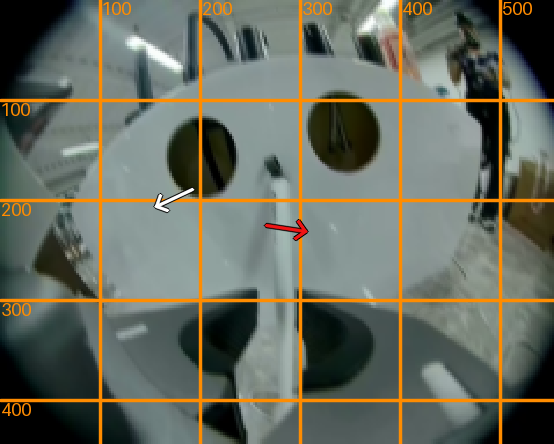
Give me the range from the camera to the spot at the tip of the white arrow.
6.4 inches
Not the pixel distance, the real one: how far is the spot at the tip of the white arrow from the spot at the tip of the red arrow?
9.3 inches
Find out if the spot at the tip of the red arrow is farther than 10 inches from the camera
nope
